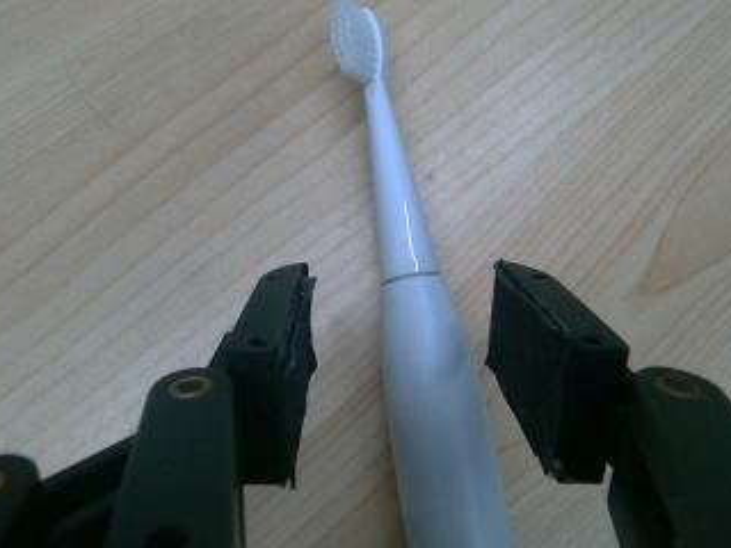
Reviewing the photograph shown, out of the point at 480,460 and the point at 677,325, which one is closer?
the point at 480,460

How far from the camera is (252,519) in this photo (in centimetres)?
13.2

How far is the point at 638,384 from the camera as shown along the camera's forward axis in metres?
0.071

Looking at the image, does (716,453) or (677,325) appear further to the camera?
(677,325)

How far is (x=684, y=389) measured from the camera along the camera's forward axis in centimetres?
7.0

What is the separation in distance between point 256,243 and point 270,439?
82mm

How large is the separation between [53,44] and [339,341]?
0.441 ft

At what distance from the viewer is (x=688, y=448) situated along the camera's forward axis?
5.9 cm

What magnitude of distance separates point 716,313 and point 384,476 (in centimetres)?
10.4

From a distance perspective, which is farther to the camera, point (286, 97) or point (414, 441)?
point (286, 97)

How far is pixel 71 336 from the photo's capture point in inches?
5.54

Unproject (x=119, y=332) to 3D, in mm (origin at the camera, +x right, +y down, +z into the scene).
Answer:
(-71, 17, 141)

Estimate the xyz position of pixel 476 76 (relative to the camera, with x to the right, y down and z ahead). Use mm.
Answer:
(34, -62, 156)

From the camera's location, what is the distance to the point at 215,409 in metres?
0.064

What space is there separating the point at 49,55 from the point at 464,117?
0.136 meters

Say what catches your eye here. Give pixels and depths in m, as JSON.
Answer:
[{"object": "toothbrush", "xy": [410, 343], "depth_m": 0.112}]

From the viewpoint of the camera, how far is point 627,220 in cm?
14.8

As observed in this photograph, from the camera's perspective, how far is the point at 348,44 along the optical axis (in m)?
0.143
